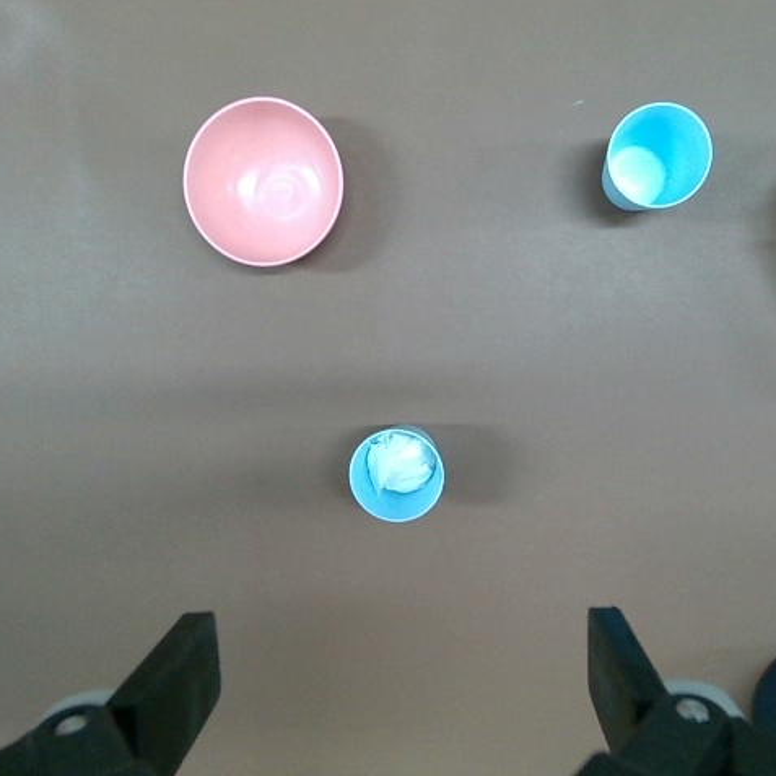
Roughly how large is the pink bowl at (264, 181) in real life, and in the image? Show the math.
Actual size ≈ 13.6 cm
Opposite edges: (263, 98), (263, 265)
Apparent size = 265 - 98 = 167 px
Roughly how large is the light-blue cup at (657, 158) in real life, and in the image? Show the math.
Actual size ≈ 8.6 cm
Opposite edges: (657, 103), (657, 209)
Apparent size = 209 - 103 = 106 px
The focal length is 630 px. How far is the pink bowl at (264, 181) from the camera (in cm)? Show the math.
Distance from the camera = focal length × actual size / apparent size = 630 × 13.6 / 167 = 51.3 cm
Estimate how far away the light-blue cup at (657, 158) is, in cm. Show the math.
Distance from the camera = focal length × actual size / apparent size = 630 × 8.6 / 106 = 51.1 cm
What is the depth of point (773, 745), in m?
0.10
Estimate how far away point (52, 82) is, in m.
0.57
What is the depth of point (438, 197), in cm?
55.7
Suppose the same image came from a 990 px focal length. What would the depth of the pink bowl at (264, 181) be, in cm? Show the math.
Distance from the camera = focal length × actual size / apparent size = 990 × 13.6 / 167 = 80.6 cm
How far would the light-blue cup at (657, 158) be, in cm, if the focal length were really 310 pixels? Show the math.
Distance from the camera = focal length × actual size / apparent size = 310 × 8.6 / 106 = 25.2 cm
